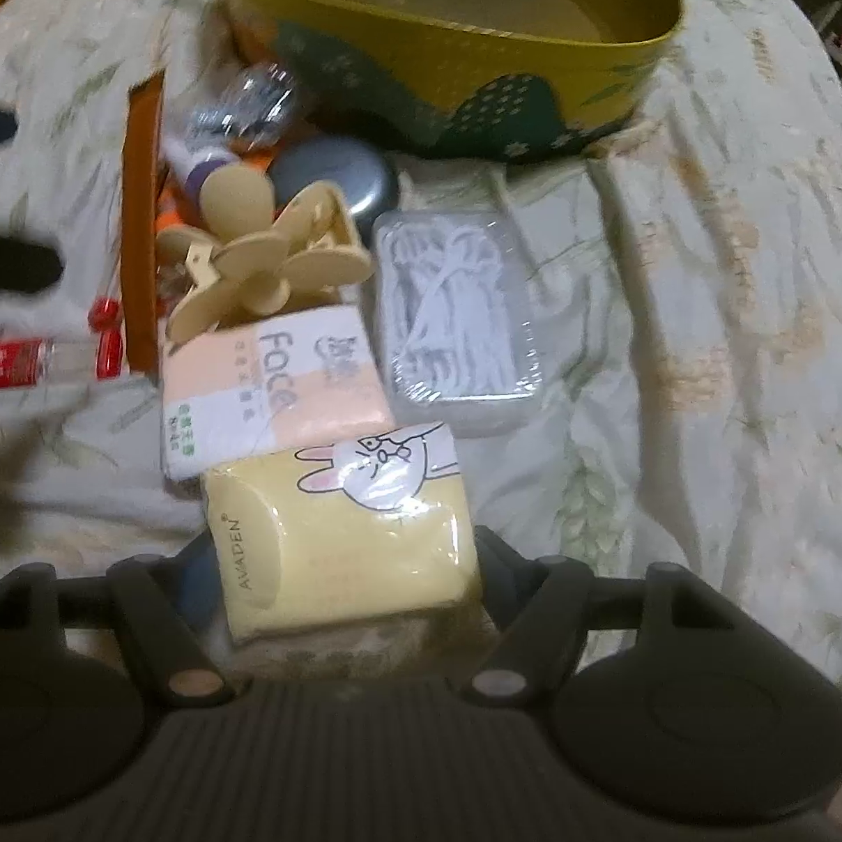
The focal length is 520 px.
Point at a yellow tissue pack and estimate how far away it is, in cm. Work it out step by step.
Location: (341, 530)
Edge pixels: (217, 557), (468, 510)
Size in the image = √((468 − 217)² + (557 − 510)²) = 255 px
Real size ≈ 6.2 cm
Depth = focal length × real size ÷ size in the image = 520 × 6.2 ÷ 255 = 12.6 cm
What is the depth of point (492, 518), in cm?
17.4
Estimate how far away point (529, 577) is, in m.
0.098
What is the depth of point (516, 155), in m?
0.231
